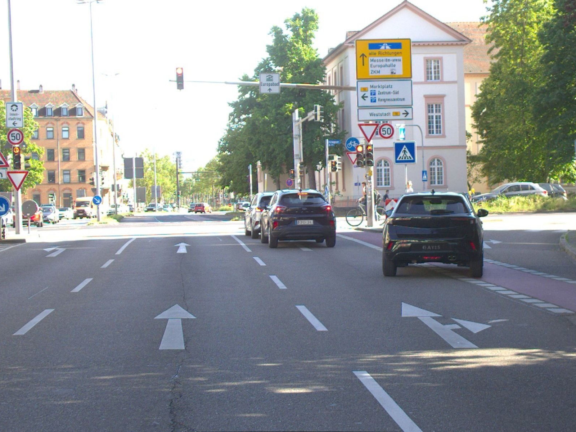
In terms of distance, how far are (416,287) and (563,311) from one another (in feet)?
12.9

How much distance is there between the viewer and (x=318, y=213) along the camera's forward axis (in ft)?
104

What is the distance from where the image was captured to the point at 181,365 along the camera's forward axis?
36.3 feet

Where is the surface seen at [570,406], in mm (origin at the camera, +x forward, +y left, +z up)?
(8991, -2057, -1377)

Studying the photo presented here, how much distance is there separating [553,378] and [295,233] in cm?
2169

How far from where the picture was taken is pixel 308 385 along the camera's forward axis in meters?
9.92

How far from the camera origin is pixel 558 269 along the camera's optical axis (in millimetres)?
23968

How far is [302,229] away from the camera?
104 feet

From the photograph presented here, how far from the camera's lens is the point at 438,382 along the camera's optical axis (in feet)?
33.2

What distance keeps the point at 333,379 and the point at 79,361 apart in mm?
2481

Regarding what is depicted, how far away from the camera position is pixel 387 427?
819cm

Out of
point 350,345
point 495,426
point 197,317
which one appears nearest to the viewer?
point 495,426

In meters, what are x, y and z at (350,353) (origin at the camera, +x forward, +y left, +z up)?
(11.84, -0.59, -1.31)

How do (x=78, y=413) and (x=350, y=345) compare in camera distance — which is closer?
(x=78, y=413)

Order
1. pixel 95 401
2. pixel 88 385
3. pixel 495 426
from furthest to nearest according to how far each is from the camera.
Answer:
pixel 88 385 > pixel 95 401 > pixel 495 426

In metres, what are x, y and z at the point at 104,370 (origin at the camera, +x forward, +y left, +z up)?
(10.72, 1.59, -1.33)

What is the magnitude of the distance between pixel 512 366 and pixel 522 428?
278 cm

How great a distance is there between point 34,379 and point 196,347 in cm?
236

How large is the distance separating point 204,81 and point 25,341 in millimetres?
32740

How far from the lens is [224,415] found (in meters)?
8.51

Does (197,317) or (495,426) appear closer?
(495,426)

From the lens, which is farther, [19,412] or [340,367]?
[340,367]

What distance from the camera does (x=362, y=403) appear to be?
29.4 ft
